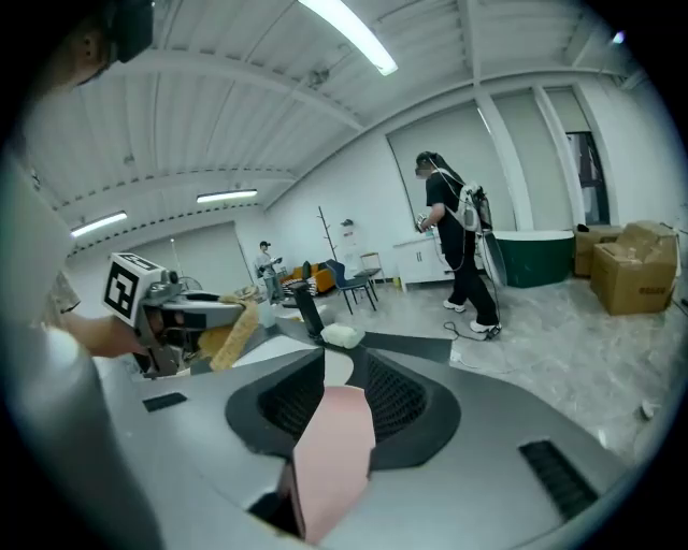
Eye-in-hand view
Operator: Estimate how far from the lens pixel column 239, row 157 is. Give it in m. Just the number.
Robot: 2.10
Operator: In this image, is pixel column 277, row 130 over 3.8 metres away from the camera? Yes or no?
Robot: No.
Operator: Camera-to-pixel column 479, row 269 range? Give it in m. Just the number.
Robot: 2.05
Operator: Say the depth of pixel column 254, row 223. Give it in m. Just the number.
Robot: 4.50
Operator: How much distance separates the camera from pixel column 395, row 156? Give it in m. Just the number.
Robot: 2.39
